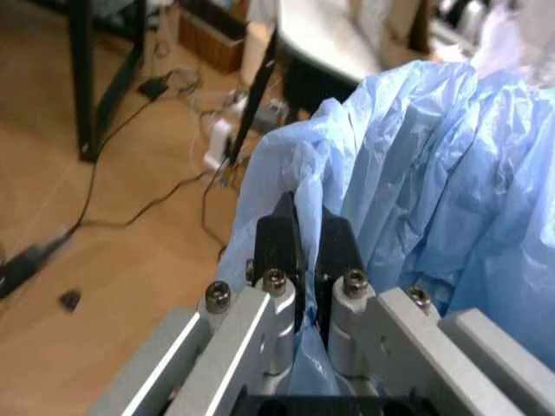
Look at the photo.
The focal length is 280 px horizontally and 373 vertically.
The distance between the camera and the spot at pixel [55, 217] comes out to 901 millimeters.
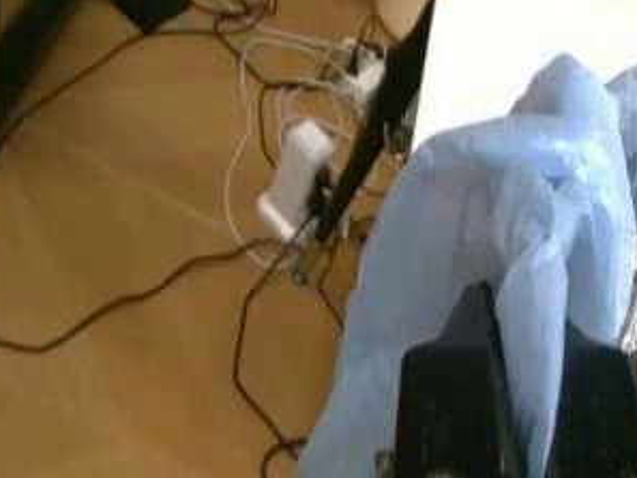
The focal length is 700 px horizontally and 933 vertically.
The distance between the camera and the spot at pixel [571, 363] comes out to 103 millimeters.
